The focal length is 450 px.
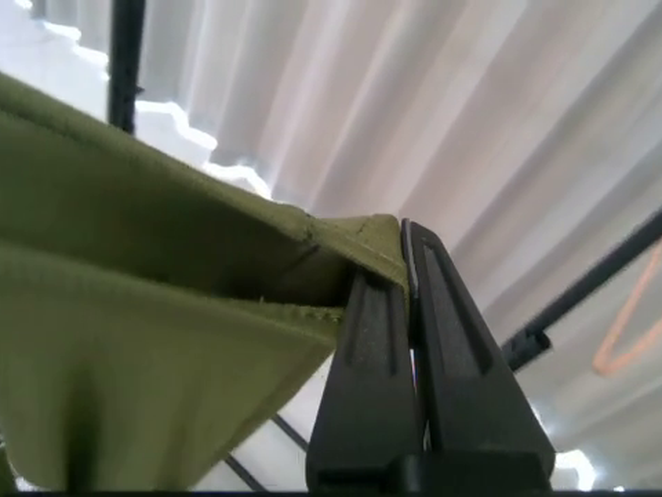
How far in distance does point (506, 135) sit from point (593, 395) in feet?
2.522

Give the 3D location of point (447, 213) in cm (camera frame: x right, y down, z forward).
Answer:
(32.6, -9.8, 122.1)

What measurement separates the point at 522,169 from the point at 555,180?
81mm

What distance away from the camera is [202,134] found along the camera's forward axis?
1.667 m

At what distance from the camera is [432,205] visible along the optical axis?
1244 millimetres

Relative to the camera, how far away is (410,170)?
4.063ft

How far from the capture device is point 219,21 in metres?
1.384

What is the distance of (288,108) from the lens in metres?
1.397

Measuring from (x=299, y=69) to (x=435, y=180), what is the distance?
0.516 m

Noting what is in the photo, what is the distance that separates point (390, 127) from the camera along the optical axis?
1.229 m

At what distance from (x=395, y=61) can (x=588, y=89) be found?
464 mm

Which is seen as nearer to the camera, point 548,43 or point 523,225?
point 548,43

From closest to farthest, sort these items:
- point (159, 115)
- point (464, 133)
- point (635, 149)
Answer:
point (635, 149) < point (464, 133) < point (159, 115)

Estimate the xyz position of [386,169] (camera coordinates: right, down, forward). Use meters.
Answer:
(0.165, -0.231, 1.291)

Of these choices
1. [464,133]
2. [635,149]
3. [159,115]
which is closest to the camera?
[635,149]

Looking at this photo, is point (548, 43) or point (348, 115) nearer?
point (548, 43)

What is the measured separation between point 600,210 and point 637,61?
1.061ft

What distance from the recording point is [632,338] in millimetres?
1078

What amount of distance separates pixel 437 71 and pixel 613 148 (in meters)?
0.443

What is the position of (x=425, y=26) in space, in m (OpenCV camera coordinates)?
(0.228, -0.532, 1.050)

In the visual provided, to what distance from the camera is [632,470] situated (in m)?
1.226

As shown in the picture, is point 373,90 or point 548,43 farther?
point 373,90

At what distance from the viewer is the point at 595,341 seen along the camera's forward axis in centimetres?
113.2
